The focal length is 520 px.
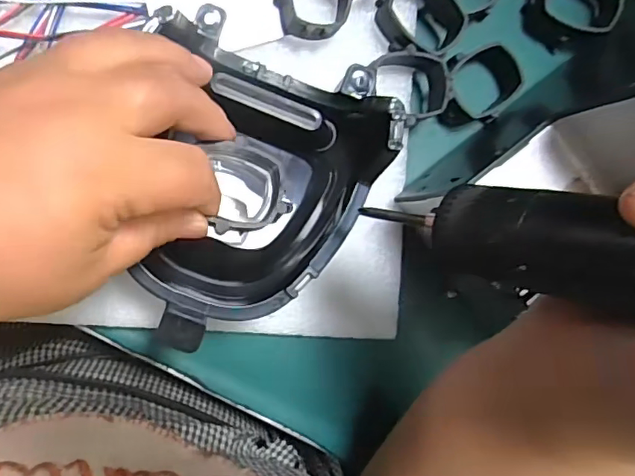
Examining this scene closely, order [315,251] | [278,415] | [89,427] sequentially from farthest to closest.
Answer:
[278,415]
[315,251]
[89,427]

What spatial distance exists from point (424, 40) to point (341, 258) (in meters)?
0.14

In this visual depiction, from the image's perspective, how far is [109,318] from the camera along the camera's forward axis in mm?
274

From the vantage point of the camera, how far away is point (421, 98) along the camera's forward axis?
33.6 cm

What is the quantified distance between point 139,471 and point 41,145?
0.467 feet

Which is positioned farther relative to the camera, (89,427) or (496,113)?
(496,113)

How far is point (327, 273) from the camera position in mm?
312

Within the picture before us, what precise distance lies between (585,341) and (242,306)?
0.14 metres

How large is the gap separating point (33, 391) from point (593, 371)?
25.2 cm

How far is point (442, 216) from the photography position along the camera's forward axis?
203mm

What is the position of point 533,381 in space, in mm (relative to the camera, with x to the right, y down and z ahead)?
(75, 52, 205)

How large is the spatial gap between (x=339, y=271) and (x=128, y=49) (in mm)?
179

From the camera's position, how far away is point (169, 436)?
0.799 feet

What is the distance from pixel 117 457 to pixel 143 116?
0.14 m

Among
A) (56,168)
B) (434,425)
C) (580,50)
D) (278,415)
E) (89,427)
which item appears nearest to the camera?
(56,168)

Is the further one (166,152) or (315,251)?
(315,251)

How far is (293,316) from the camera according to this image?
0.30 meters

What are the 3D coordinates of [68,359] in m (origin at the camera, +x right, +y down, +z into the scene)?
(-0.156, 0.077, 0.305)

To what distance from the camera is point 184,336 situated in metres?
0.23

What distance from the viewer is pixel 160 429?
0.802ft

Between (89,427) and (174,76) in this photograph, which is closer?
(174,76)

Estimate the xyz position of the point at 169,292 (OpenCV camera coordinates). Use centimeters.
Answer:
(-7.3, 2.6, 24.7)

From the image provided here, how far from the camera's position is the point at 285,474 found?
0.25 metres
